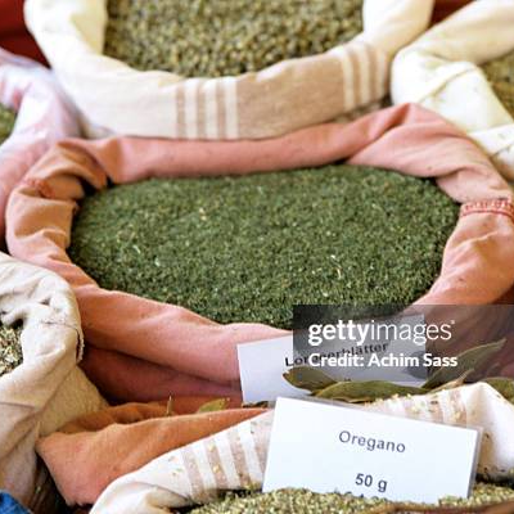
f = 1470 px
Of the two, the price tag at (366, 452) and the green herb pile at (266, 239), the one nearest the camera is the price tag.
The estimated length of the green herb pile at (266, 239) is 0.19 metres.
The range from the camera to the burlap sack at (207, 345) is 0.69 metres.
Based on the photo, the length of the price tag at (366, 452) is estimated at 0.09 metres.
